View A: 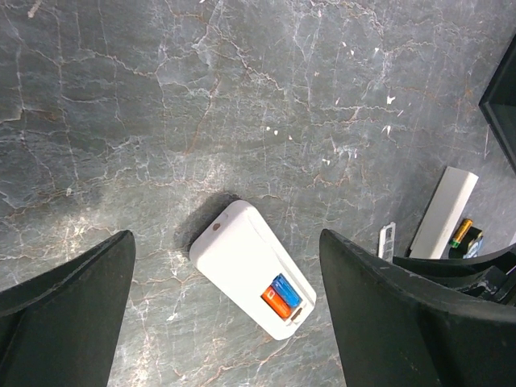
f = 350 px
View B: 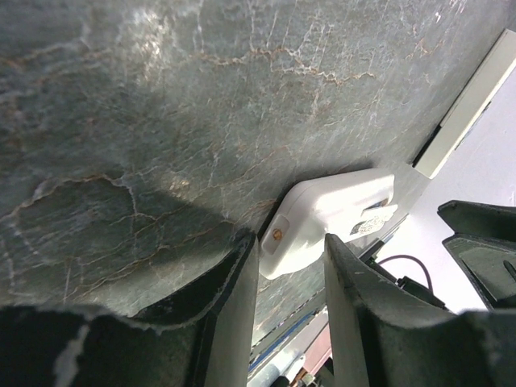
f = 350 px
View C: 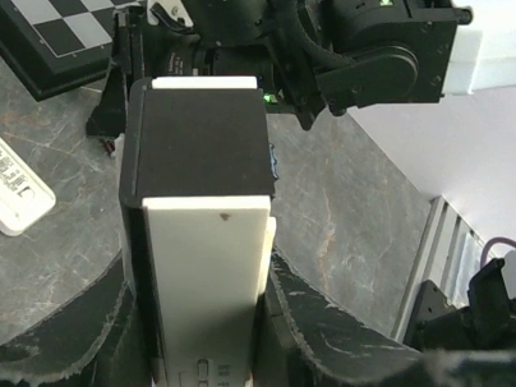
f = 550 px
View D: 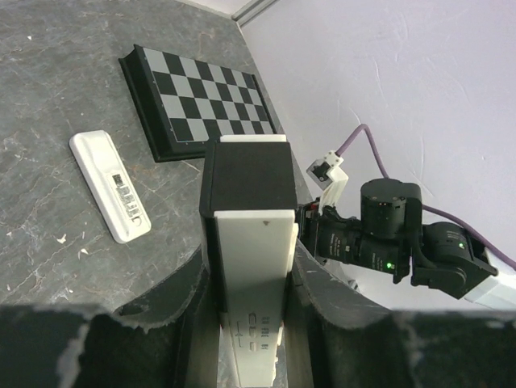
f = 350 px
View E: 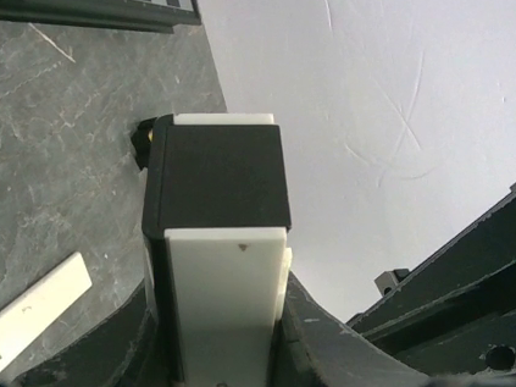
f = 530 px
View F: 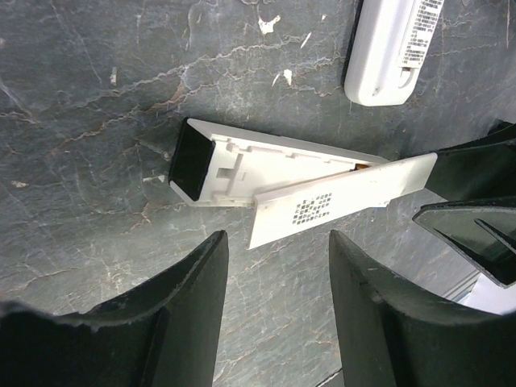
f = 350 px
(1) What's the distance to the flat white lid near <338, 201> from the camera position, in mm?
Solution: 186mm
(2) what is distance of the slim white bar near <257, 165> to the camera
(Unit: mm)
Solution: 141mm
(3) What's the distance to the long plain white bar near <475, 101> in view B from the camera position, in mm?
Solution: 312mm
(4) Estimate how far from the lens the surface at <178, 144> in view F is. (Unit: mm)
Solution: 141mm
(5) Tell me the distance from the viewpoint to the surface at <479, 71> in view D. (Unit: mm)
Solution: 678mm
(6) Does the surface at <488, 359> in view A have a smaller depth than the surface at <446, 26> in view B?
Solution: yes
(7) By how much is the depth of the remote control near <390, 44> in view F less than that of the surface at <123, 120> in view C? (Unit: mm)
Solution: 281mm
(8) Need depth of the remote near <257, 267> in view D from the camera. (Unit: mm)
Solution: 98mm
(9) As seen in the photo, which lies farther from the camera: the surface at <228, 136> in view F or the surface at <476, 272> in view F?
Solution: the surface at <476, 272> in view F
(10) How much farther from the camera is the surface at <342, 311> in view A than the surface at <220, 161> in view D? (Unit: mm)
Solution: 28mm
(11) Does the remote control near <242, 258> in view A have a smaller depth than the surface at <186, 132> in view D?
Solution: yes
